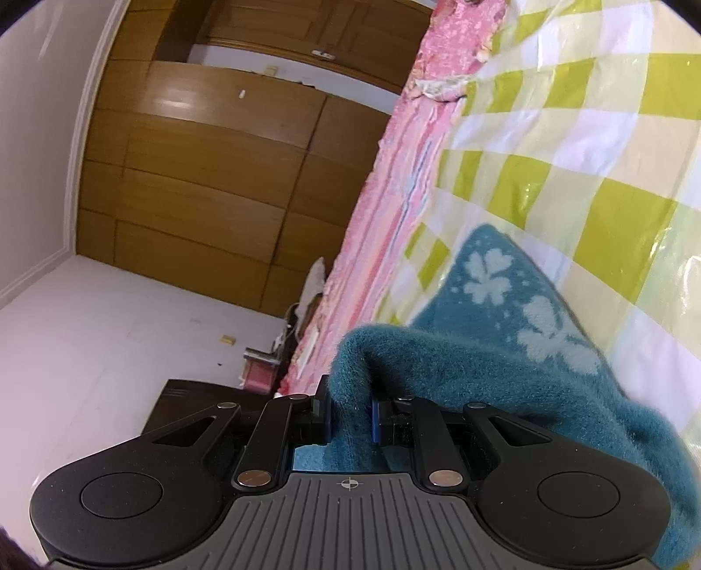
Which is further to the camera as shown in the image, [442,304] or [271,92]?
[271,92]

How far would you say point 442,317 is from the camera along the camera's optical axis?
0.237m

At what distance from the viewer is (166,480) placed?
5.0cm

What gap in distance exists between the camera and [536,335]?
0.149 meters

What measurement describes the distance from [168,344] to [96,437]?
83.2 cm

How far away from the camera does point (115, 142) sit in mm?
1744

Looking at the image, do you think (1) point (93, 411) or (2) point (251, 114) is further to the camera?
(2) point (251, 114)

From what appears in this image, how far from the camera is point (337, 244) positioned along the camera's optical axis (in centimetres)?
226.5

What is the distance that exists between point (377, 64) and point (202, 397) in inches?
103.90

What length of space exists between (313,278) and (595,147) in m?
1.496

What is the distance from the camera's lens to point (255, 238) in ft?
7.239

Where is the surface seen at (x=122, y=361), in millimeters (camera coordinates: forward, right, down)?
(1537, -1326, 344)

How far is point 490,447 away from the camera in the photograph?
6.5 centimetres

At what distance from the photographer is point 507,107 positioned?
0.874 ft

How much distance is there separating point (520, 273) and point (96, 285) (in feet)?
8.932

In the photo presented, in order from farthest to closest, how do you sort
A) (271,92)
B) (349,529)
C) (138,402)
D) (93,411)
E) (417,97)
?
(271,92), (138,402), (93,411), (417,97), (349,529)

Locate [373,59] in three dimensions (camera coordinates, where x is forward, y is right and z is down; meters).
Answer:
(2.083, 0.177, -1.944)

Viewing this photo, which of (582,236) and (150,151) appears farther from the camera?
(150,151)

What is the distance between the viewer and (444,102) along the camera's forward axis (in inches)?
18.79

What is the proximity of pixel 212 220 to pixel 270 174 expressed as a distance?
0.532 metres

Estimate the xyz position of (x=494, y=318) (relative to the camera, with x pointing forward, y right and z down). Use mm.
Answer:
(182, 86, 10)

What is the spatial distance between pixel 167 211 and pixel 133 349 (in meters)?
1.033

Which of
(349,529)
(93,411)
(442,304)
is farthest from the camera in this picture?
(93,411)
